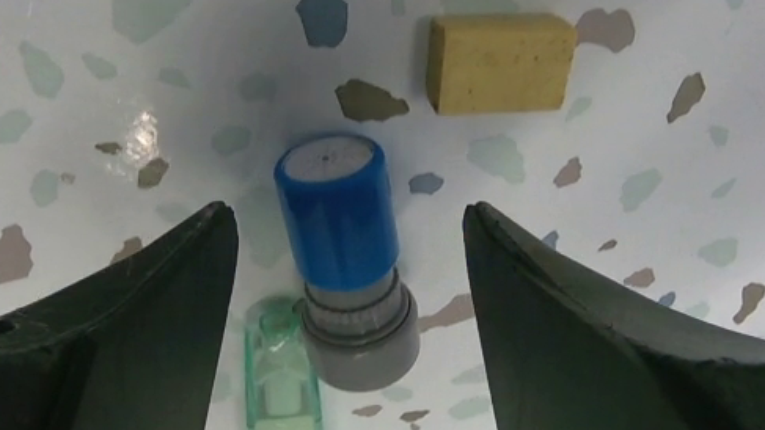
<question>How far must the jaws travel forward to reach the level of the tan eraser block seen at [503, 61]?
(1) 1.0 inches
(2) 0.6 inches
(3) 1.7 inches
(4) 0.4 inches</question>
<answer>1</answer>
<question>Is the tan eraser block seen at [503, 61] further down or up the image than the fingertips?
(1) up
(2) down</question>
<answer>1</answer>
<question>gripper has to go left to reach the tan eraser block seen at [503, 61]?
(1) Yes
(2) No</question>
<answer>2</answer>
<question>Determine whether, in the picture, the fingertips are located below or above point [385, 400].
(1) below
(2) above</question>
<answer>2</answer>
